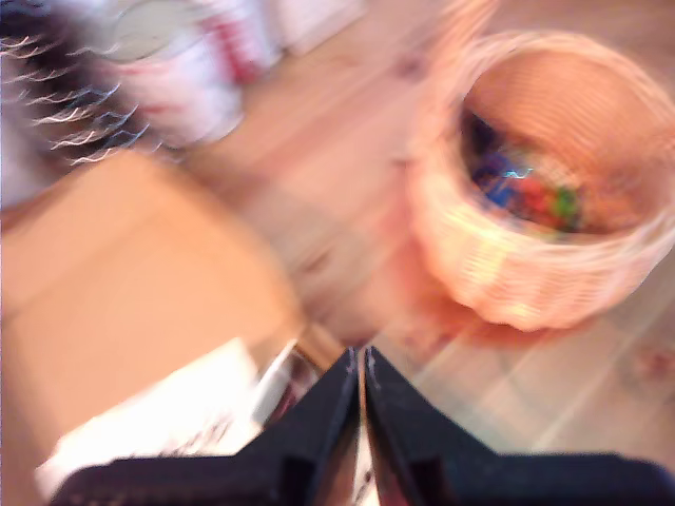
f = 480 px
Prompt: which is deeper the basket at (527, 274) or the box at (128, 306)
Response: the box

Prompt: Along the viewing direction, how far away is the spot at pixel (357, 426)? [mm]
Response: about 120 mm

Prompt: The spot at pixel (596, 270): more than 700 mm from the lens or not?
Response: no

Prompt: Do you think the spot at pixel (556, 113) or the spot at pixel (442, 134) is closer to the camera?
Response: the spot at pixel (442, 134)

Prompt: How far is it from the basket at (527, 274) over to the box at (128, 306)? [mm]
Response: about 303 mm

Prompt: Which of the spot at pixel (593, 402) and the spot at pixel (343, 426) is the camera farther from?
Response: the spot at pixel (593, 402)

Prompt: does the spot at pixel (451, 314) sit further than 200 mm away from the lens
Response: yes

